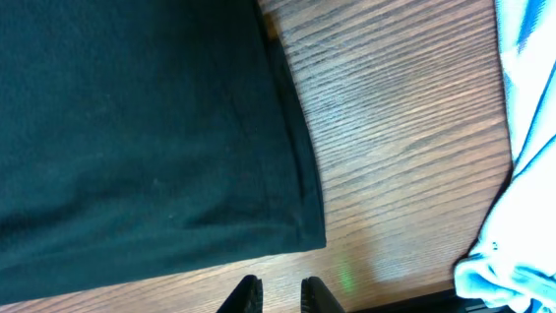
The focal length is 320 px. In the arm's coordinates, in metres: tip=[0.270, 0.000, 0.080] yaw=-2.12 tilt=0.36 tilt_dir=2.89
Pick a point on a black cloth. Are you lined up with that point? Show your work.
Black cloth: pixel (144, 175)
Spot straight below the gripper: (262, 123)
Error right in the picture ≈ -0.065 m
Error up in the picture ≈ -0.029 m
Picture right, in the arm's axes = (cos(yaw), sin(yaw)) = (cos(-2.12), sin(-2.12)) = (-0.522, -0.853)
Picture up, in the arm's axes = (-sin(yaw), cos(yaw)) = (0.853, -0.522)
Move = error right · picture right + error up · picture up = -0.065 · (-0.522, -0.853) + (-0.029) · (0.853, -0.522) = (0.009, 0.071) m
Goal = tip + move = (0.270, 0.000) + (0.009, 0.071) = (0.279, 0.071) m
Distance to move = √(0.009² + 0.071²) = 0.072 m
Lined up (within 0.02 m)? 0.072 ≥ 0.02, so no
